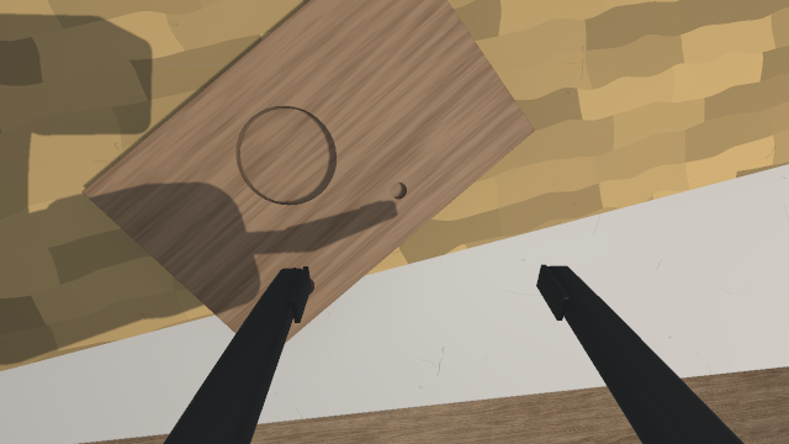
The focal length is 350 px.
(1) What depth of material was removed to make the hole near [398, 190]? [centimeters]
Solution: 0.5
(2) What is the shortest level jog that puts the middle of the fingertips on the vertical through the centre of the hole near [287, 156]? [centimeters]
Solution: 6.3
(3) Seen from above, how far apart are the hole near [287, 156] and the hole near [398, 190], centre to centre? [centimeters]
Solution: 5.7
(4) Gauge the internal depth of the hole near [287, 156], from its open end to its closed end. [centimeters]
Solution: 0.8
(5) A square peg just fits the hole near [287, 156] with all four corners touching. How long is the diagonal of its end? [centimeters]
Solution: 4.7
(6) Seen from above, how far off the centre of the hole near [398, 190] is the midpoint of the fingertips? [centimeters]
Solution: 2.1
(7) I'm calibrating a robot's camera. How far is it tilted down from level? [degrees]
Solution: 77
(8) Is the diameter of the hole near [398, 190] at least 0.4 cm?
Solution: Yes
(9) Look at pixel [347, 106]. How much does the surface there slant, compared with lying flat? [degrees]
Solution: 0
